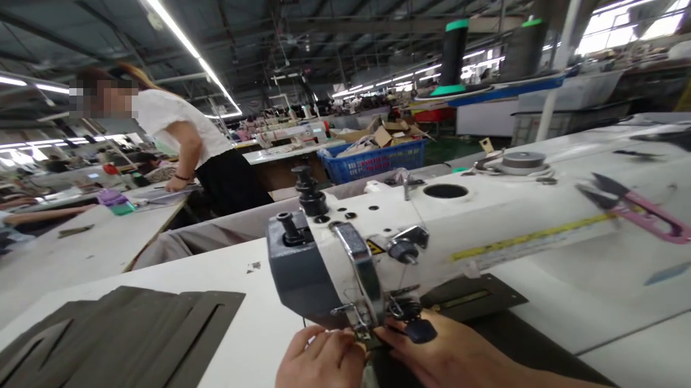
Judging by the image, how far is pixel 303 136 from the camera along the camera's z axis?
1842 mm

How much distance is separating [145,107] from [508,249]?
4.178 feet

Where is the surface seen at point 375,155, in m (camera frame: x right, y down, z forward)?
(0.179, -0.306, 1.407)

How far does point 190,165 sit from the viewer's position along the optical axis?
1.04 metres

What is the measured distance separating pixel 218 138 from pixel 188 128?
4.72 inches

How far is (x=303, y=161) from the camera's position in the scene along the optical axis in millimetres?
1972

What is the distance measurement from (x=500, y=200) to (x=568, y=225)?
66 millimetres

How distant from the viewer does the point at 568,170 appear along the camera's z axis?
0.593 feet

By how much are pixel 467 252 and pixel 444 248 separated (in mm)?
19

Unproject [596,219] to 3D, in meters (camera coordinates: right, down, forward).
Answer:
(0.185, 0.026, 0.181)

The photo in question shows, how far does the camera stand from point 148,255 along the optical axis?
652 mm

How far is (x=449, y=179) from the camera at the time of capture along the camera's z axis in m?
0.20

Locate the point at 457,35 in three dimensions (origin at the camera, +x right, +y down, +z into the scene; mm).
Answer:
(175, -333, 384)

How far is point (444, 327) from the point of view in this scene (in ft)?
0.74

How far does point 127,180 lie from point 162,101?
1.26m

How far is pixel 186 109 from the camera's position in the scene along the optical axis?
0.95 m

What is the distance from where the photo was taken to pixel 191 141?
38.36 inches
